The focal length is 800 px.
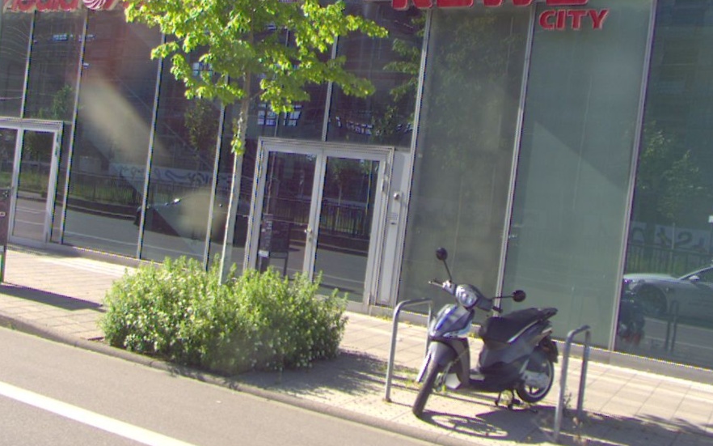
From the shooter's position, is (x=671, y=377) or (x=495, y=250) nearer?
(x=671, y=377)

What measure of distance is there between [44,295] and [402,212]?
16.7 ft

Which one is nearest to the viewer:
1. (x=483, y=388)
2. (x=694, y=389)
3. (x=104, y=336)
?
(x=483, y=388)

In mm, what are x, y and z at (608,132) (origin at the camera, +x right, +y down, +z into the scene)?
(3182, -1109, 10462)

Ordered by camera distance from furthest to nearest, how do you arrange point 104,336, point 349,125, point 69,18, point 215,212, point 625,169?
point 69,18 → point 215,212 → point 349,125 → point 625,169 → point 104,336

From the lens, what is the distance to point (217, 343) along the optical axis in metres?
7.52

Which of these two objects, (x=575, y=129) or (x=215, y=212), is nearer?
(x=575, y=129)

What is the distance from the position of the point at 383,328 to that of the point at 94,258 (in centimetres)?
629

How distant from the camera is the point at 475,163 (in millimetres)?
11383

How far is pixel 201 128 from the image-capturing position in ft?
127

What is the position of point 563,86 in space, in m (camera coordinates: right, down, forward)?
(2.70, -1.73, 10.73)

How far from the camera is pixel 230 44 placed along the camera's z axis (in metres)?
8.37

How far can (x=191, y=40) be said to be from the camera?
808 centimetres

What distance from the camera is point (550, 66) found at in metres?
10.8

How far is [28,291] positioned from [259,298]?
4.20m

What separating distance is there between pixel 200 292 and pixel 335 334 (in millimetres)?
1543

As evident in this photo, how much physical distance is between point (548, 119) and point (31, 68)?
1028 centimetres

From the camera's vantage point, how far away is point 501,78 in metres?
11.2

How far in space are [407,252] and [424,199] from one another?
77cm

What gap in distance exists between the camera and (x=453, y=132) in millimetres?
11563

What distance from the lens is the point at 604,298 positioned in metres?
10.4

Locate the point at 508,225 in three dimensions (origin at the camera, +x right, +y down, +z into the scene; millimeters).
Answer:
(2032, 27, 10953)

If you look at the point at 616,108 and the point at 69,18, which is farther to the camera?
the point at 69,18
